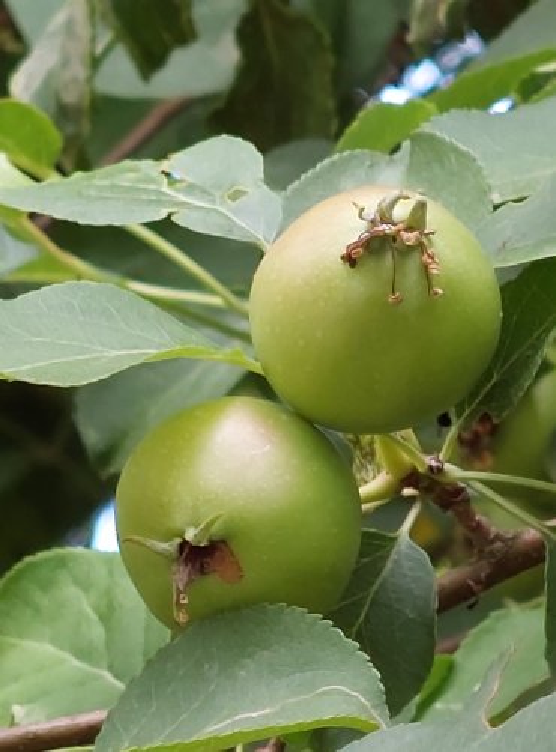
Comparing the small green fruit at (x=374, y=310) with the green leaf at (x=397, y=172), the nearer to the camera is the small green fruit.
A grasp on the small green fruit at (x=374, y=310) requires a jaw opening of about 3.7 centimetres.
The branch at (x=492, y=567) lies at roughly 38.0 centimetres from the camera.
